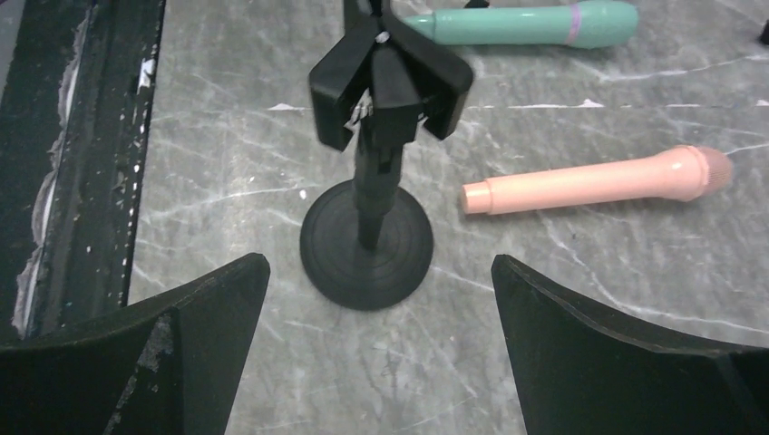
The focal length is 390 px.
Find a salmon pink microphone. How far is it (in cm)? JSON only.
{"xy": [682, 174], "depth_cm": 33.2}
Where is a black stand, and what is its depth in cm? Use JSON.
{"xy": [366, 231], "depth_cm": 27.7}
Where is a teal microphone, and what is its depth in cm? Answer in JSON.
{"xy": [597, 23], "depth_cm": 37.6}
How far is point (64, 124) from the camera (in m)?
0.333
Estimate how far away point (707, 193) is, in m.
0.343
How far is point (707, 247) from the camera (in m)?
0.358
